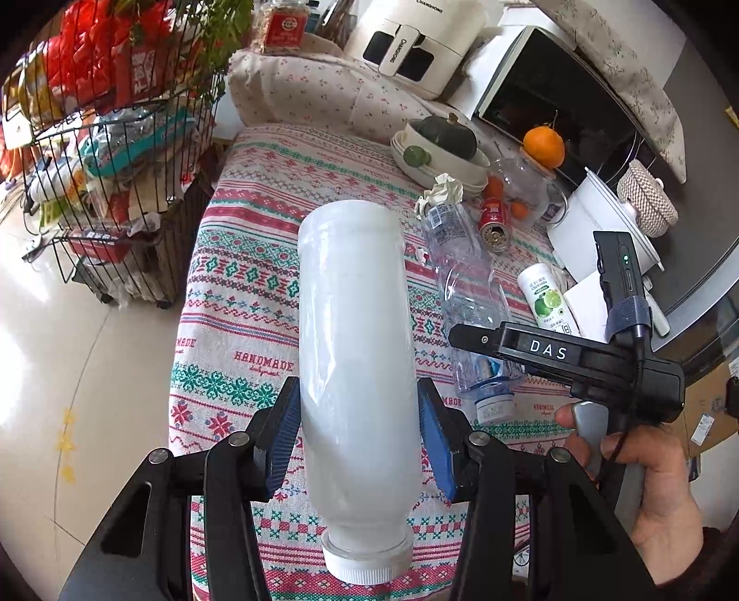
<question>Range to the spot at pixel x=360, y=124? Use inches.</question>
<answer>17.7 inches</answer>
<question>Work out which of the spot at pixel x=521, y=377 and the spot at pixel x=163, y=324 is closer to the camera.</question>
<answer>The spot at pixel x=521, y=377</answer>
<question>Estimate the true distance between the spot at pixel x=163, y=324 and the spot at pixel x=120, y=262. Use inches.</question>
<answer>5.7 inches</answer>
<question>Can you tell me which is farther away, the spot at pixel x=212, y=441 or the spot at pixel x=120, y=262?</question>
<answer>The spot at pixel x=120, y=262</answer>
